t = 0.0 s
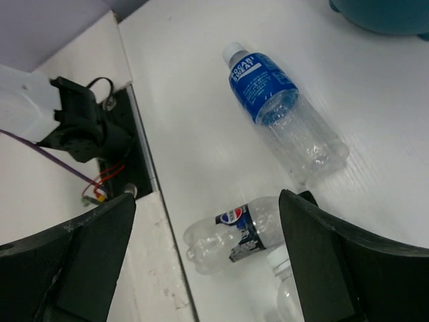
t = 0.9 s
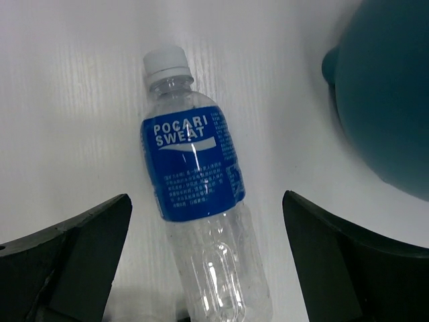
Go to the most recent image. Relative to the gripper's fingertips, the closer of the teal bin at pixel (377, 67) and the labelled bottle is the labelled bottle.
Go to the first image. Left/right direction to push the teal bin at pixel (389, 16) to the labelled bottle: left.
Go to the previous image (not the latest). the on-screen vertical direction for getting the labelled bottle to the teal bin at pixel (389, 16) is up
